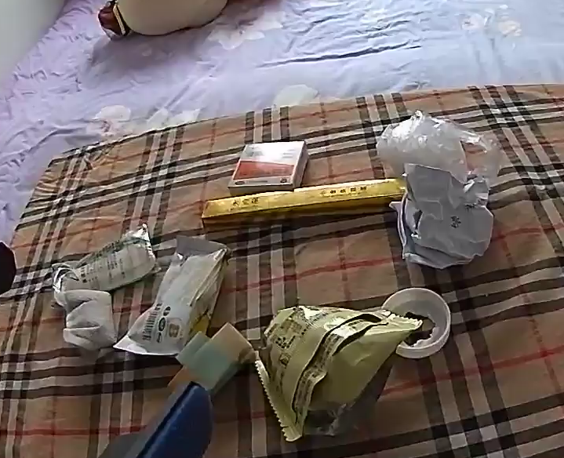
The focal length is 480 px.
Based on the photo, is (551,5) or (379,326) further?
(551,5)

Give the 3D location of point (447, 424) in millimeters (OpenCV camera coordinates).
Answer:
(80, 100, 219)

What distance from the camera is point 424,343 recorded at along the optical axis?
0.824ft

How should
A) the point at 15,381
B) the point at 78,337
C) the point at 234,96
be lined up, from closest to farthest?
1. the point at 78,337
2. the point at 15,381
3. the point at 234,96

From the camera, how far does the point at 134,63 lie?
1124mm

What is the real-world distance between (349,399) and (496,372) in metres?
0.084

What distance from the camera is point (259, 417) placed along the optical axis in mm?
249

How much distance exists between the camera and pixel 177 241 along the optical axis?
0.343m

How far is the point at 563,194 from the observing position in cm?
29.5

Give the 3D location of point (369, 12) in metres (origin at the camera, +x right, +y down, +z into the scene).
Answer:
(0.184, -0.518, 1.063)

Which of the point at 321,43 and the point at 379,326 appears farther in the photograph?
the point at 321,43

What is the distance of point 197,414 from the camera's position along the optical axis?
10.6 centimetres

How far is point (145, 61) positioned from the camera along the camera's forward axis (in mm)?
1123

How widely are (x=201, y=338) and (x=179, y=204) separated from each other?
0.149 meters

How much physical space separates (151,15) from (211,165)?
941 mm

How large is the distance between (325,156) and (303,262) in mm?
105

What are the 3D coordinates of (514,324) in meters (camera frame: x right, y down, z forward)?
(0.128, 0.054, 0.243)

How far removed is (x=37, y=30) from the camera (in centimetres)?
137.2

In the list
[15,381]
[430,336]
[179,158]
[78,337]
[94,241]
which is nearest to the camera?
[430,336]

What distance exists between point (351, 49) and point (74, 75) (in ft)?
2.417

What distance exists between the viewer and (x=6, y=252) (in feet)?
0.557

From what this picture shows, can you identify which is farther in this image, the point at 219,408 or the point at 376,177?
the point at 376,177

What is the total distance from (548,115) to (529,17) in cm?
80.2
